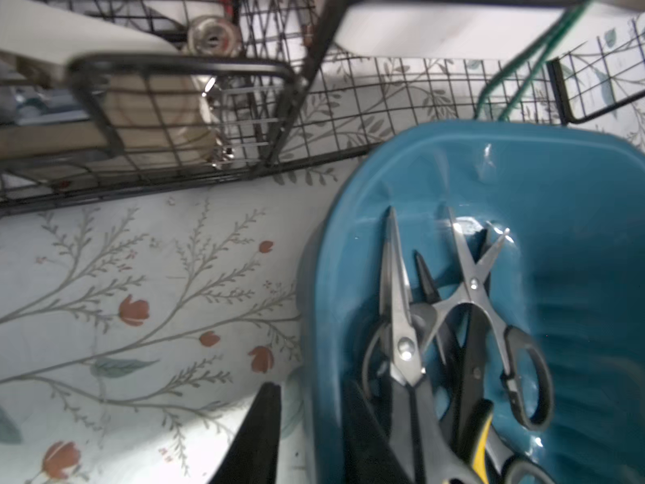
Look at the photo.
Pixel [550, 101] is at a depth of 19.9 centimeters.
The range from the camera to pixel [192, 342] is 11.0 centimeters.
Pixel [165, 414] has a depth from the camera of 10.4 centimeters.
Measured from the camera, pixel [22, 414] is 8.9 centimeters away.
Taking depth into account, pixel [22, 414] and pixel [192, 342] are 5.9 centimeters apart.
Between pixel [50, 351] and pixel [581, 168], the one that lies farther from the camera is pixel [581, 168].
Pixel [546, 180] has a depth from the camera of 13.1 centimeters.
